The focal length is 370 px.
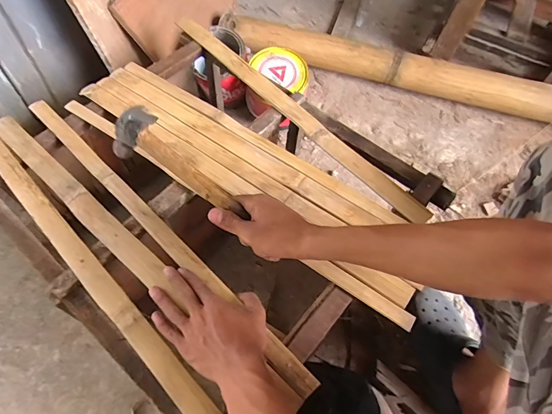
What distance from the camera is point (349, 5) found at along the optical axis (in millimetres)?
1313

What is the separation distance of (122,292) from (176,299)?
77mm

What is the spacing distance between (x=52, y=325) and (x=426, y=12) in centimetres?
148.3

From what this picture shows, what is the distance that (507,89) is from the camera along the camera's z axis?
0.996 metres

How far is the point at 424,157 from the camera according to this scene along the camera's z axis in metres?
1.001

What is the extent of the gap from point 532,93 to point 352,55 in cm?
48.4

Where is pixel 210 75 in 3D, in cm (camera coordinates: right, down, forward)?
(-15.6, -31.4, 88.4)

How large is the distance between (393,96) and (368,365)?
75.2 centimetres

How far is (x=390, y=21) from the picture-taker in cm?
129.3

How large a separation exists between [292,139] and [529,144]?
671 mm

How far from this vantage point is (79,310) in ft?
1.659

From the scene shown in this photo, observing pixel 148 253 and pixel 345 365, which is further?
pixel 345 365

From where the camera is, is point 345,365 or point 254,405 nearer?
point 254,405

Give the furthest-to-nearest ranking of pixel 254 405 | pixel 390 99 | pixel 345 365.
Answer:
pixel 390 99
pixel 345 365
pixel 254 405

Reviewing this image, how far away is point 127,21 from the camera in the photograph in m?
0.864

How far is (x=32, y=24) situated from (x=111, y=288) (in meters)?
0.721

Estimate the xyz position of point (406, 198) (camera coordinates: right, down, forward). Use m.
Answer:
(0.210, -0.013, 0.593)

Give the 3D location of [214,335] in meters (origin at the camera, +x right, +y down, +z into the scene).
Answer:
(-0.074, 0.154, 0.440)

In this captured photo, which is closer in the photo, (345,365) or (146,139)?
(146,139)

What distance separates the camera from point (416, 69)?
1016mm

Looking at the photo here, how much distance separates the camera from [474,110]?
1063 mm

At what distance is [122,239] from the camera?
0.540 metres

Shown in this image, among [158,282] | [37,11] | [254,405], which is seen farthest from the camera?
[37,11]
